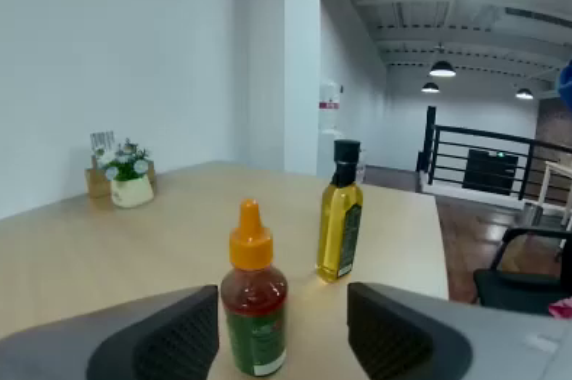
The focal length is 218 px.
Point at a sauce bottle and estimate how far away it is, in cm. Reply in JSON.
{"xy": [256, 295], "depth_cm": 14.4}
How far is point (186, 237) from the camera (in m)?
0.411
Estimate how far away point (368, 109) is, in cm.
374.3
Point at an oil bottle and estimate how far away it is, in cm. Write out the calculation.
Pixel: (338, 213)
Edges: (321, 209), (359, 212)
Size in the image = sqrt((359 - 321)^2 + (212 - 209)^2) = 38 px
Actual size: about 5.1 cm
Depth = focal length * actual size / size in the image = 218 * 5.1 / 38 = 29.3 cm
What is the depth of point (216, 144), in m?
1.144
